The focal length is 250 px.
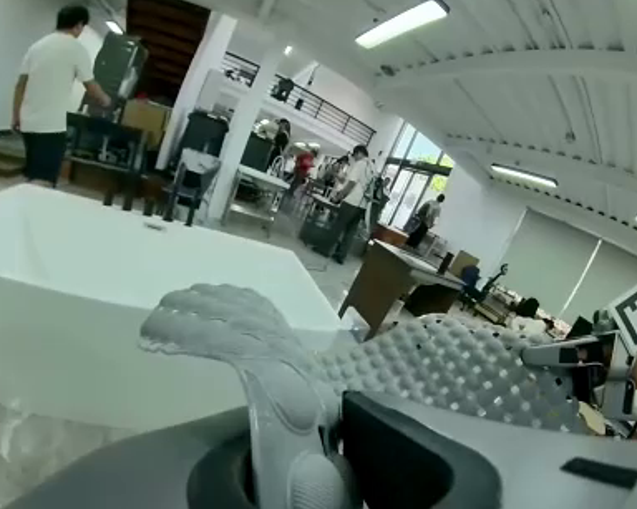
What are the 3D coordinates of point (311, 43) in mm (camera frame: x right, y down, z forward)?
(-139, -2881, 2864)

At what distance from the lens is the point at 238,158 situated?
3.13 metres

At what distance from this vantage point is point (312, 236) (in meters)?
3.94

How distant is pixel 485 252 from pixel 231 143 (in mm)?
5051

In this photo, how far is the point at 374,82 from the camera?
3386mm

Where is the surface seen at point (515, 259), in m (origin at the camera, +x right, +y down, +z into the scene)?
(4.030, 0.062, 4.284)

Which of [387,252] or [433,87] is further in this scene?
[433,87]

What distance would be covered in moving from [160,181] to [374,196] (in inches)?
110.51

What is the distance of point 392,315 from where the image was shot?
2069 mm

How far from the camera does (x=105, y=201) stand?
966 millimetres

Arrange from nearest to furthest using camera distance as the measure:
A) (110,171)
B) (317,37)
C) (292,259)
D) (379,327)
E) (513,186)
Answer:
(292,259), (379,327), (110,171), (317,37), (513,186)

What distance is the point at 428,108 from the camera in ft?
11.52

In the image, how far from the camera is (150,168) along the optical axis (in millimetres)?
2986

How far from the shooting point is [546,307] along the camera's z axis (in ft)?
12.02

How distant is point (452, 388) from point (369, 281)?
1612 millimetres

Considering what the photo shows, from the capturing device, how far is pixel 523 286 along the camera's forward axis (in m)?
4.09

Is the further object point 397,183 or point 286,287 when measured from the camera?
point 397,183

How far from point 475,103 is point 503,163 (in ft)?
4.58

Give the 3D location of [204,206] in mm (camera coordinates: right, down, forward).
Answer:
(-1398, -599, 2938)

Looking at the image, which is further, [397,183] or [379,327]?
[397,183]

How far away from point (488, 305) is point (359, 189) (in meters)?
3.55

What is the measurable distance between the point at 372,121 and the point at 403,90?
221.6 centimetres

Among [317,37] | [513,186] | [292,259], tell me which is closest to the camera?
[292,259]
